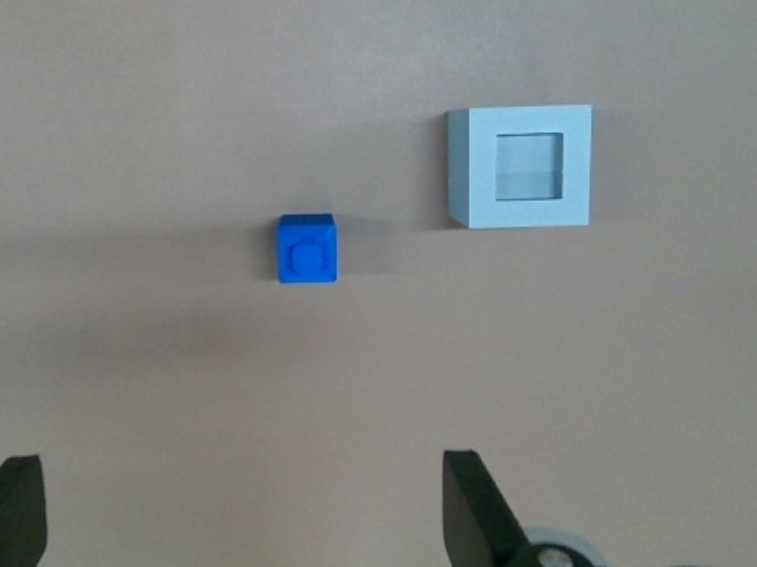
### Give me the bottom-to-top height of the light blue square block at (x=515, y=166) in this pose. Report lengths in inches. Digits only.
3.1

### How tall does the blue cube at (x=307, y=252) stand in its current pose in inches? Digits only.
2.9

